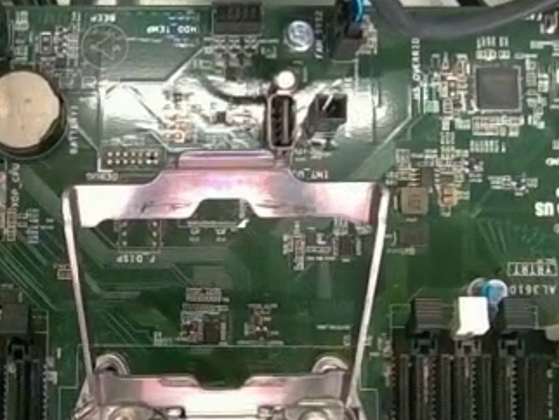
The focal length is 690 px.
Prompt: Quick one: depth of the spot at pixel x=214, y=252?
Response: 17.5 cm

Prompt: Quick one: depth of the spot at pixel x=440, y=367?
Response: 17.3 cm

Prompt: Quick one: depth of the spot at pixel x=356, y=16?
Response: 17.1 cm

